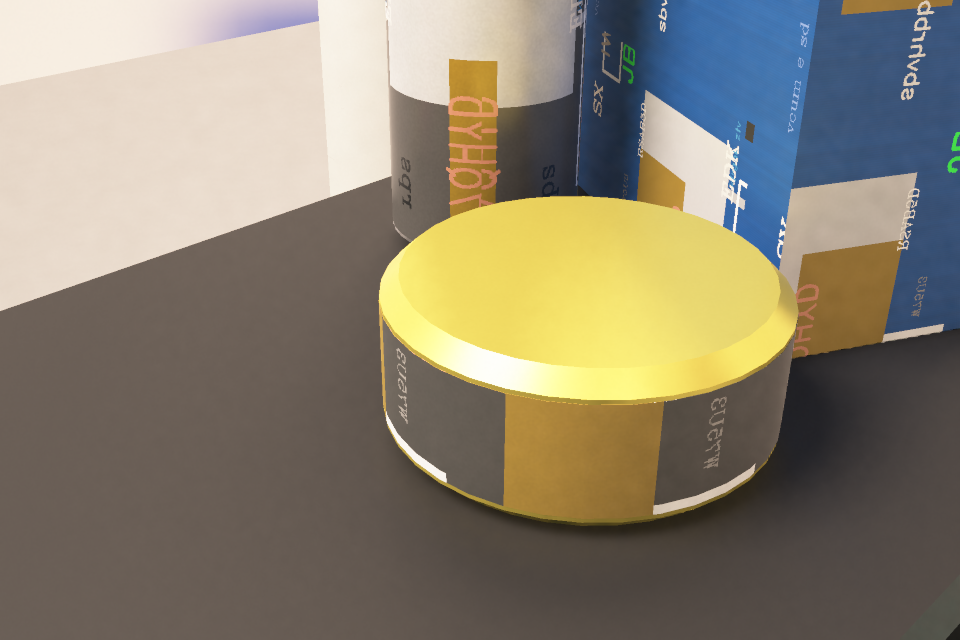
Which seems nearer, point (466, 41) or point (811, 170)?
point (811, 170)

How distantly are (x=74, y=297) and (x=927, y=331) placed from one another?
0.707ft

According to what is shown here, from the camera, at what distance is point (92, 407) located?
24.9 cm

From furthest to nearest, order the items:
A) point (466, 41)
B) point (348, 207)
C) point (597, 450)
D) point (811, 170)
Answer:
point (348, 207), point (466, 41), point (811, 170), point (597, 450)

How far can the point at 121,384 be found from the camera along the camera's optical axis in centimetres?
25.8

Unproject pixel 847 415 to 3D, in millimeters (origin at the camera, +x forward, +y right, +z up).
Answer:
(248, 80, -21)

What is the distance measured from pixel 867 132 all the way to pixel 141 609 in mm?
175

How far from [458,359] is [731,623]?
0.07 meters

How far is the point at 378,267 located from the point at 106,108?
4.30 meters

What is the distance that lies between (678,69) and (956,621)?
145 millimetres

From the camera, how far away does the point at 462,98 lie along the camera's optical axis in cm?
28.5

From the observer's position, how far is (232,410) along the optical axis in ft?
0.81

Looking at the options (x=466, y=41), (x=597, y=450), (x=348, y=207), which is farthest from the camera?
(x=348, y=207)

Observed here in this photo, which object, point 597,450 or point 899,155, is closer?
point 597,450

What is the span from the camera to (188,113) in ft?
13.96

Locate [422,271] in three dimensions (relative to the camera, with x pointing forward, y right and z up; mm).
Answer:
(230, -12, 10)

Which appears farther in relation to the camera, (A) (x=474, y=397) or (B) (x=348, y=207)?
(B) (x=348, y=207)

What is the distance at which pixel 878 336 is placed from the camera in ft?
0.90

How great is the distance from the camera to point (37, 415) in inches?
9.70

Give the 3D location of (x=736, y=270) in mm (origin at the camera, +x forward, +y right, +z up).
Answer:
(231, 52, 10)

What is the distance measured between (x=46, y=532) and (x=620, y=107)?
19.1cm

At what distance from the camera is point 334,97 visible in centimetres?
50.6

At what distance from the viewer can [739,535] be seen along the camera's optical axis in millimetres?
213
